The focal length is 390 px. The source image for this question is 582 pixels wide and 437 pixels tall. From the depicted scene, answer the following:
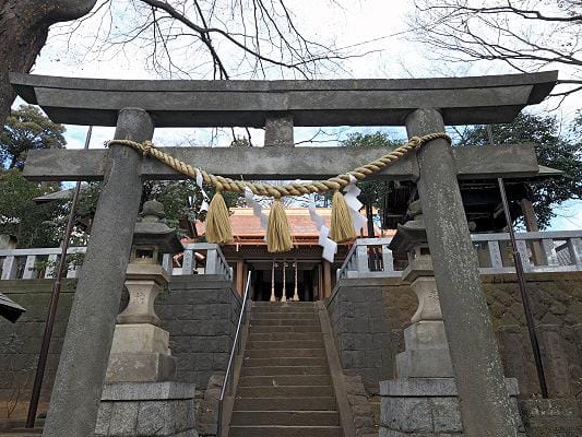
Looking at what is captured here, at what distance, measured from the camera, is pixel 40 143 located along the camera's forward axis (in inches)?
827

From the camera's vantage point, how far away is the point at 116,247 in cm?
257

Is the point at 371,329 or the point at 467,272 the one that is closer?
the point at 467,272

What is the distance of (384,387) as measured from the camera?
418 centimetres

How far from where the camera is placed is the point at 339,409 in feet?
19.7

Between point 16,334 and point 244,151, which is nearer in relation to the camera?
point 244,151

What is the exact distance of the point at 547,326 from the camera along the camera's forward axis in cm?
644

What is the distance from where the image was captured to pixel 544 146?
11.4m

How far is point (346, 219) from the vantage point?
2.83 m

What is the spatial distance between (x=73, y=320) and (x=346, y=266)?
7136mm

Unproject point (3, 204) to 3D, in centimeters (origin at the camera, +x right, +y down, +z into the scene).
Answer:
(-732, -35, 1002)

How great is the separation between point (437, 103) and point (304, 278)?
14.5 metres

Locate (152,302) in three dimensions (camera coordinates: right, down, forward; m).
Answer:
(-1.58, 0.95, 4.49)

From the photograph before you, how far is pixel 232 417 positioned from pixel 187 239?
22.6ft

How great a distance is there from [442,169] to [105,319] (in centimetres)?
242

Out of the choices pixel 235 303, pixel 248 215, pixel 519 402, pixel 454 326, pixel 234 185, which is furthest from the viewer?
pixel 248 215

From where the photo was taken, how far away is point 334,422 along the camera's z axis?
5853 mm

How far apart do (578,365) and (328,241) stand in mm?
5762

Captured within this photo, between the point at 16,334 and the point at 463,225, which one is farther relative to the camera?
the point at 16,334

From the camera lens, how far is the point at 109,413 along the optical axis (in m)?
3.62

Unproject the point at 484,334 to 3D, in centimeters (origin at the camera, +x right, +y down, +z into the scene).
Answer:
(112, 68, 229)

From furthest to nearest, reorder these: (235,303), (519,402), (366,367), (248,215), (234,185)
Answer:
(248,215) > (235,303) > (366,367) > (519,402) > (234,185)

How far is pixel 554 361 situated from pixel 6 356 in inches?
392
